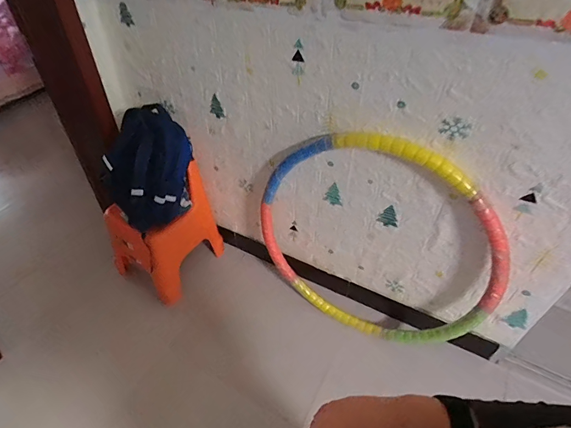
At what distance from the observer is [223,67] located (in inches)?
50.23

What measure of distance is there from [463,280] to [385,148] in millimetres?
605

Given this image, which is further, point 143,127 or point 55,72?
point 55,72

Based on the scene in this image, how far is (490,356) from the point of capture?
1609 mm

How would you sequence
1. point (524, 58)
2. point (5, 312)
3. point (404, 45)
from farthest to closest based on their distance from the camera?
point (5, 312)
point (404, 45)
point (524, 58)

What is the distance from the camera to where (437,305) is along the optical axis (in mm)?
1539

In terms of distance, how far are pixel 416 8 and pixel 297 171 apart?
2.222 feet

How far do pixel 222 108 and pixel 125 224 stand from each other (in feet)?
2.081

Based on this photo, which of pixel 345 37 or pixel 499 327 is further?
pixel 499 327

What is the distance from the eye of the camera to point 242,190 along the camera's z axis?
1662 mm

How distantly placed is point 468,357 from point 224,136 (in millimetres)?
1406

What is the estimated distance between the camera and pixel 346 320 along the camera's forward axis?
1704mm

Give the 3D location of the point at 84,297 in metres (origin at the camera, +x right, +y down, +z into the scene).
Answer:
(-1.121, 0.463, 1.974)

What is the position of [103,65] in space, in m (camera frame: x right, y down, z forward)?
(-0.778, -0.636, 1.520)

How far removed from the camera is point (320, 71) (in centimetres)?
111.6

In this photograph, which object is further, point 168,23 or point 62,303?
point 62,303

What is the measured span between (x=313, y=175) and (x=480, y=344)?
0.972 meters

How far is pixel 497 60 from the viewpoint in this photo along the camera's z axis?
887mm

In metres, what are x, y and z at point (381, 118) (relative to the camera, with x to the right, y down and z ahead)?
(0.284, -0.285, 1.129)

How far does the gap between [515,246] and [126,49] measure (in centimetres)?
156.9

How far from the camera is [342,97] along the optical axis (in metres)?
1.137

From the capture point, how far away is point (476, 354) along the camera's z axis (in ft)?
5.348

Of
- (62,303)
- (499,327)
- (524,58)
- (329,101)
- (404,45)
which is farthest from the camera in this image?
(62,303)
